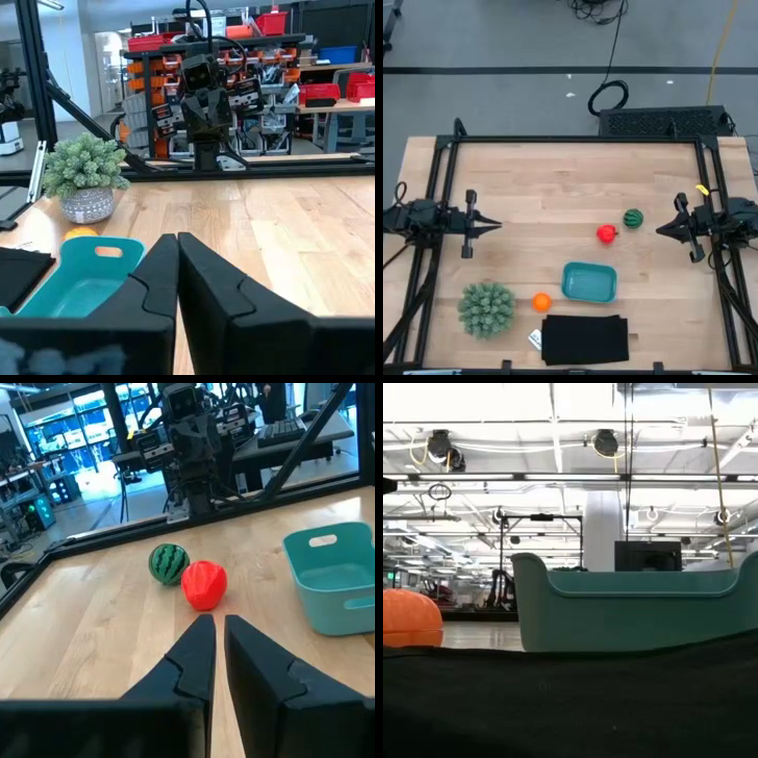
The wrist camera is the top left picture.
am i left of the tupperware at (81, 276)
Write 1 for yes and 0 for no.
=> 0
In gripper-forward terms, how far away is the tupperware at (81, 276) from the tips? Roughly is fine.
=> 24 cm
